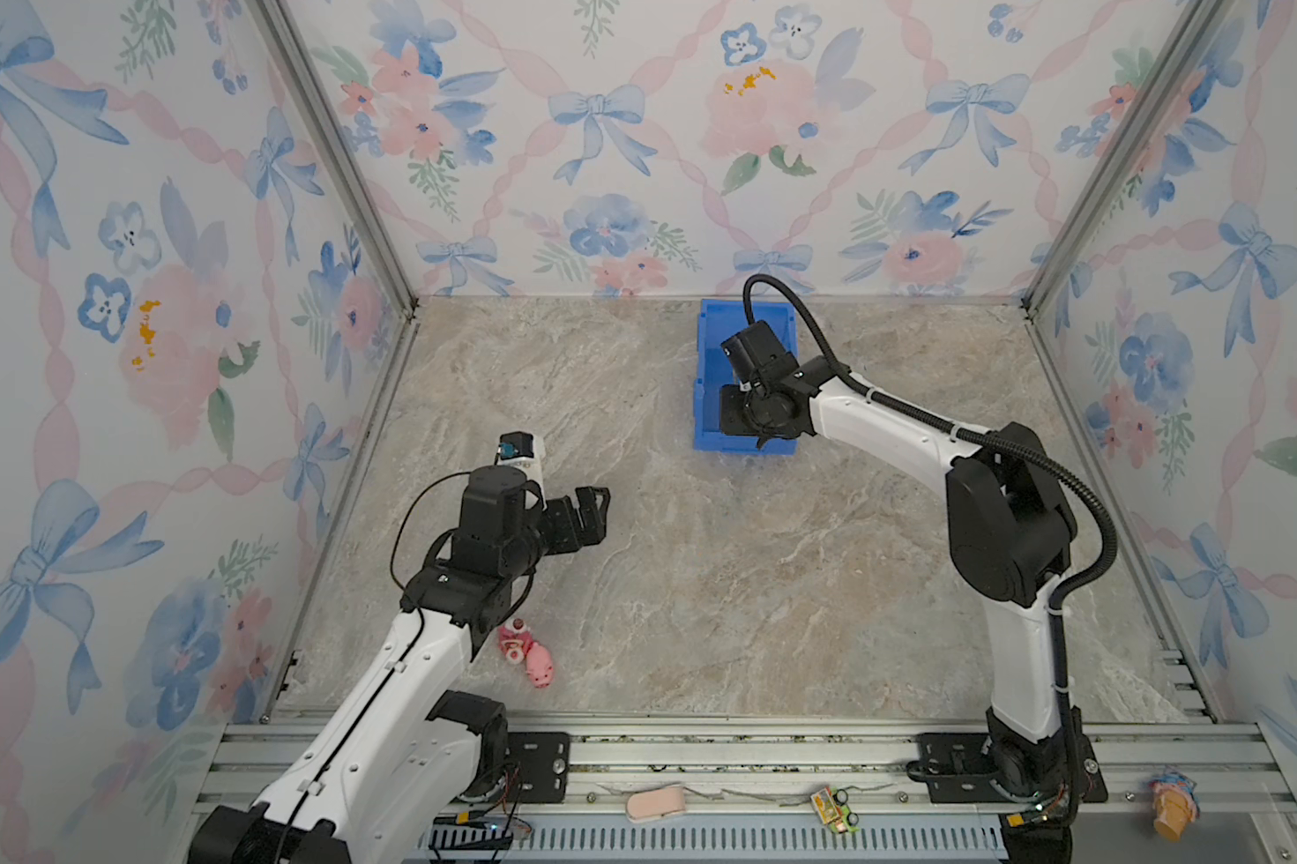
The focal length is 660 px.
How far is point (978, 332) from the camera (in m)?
1.180
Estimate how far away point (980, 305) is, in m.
1.223
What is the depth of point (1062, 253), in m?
1.144
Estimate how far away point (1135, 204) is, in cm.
99.4
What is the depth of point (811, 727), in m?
0.793
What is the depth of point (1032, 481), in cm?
54.5
